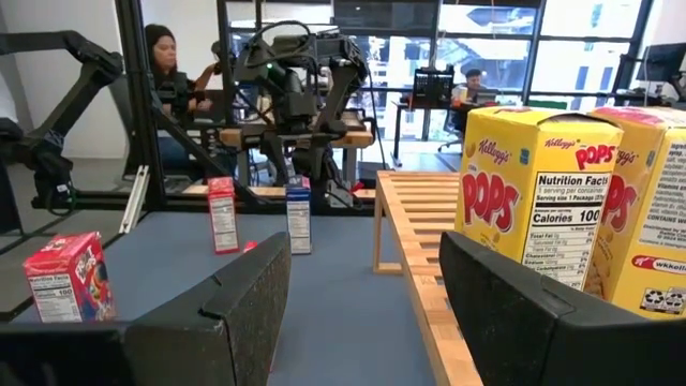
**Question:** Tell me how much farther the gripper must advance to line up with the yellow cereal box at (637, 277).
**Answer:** 4.5 cm.

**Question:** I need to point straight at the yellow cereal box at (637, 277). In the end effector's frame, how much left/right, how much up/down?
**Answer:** 13.2 cm right, 4.1 cm down.

